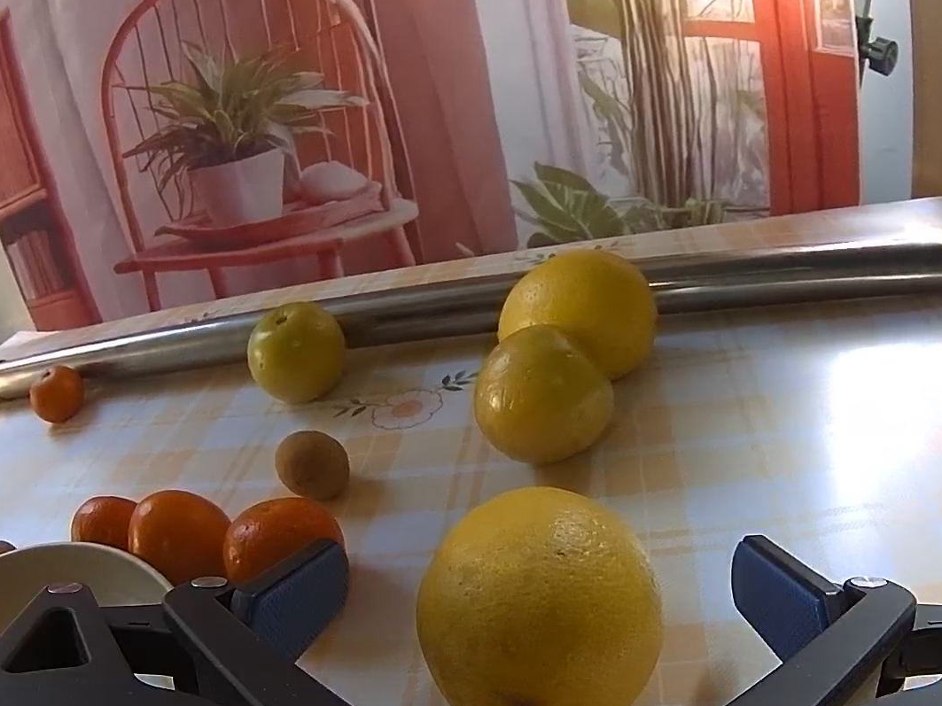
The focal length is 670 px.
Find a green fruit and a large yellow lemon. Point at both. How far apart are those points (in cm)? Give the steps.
Green fruit: pixel (297, 353), depth: about 28.2 cm
Large yellow lemon: pixel (541, 608), depth: about 10.8 cm
Difference across the image: about 12.1 cm
Depth difference = 28.2 - 10.8 = 17.4 cm
Distance = sqrt(difference across the image^2 + depth difference^2) = sqrt(12.1^2 + 17.4^2) = 21.2 cm
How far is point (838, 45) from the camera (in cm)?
56.1
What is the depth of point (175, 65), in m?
0.64
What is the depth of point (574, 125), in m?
0.66
